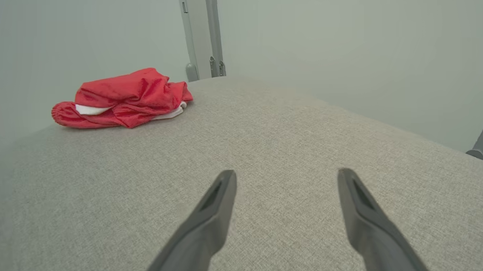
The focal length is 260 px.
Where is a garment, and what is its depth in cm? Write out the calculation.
Pixel: (122, 99)
Edge pixels: (53, 118), (187, 87)
Size in the image = √((187 - 53)² + (118 - 87)²) = 138 px
Real size ≈ 19.5 cm
Depth = focal length · real size / size in the image = 260 · 19.5 / 138 = 36.7 cm
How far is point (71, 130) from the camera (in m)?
0.373
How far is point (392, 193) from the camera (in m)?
0.248
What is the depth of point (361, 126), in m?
0.377
